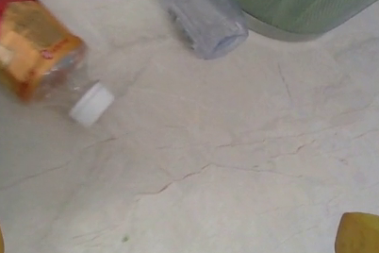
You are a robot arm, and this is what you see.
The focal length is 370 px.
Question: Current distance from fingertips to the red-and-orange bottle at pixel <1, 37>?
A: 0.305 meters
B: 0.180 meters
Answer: B: 0.180 meters

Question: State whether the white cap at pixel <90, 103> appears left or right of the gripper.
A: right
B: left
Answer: B: left

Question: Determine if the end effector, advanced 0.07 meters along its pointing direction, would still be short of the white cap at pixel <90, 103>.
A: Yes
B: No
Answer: A: Yes

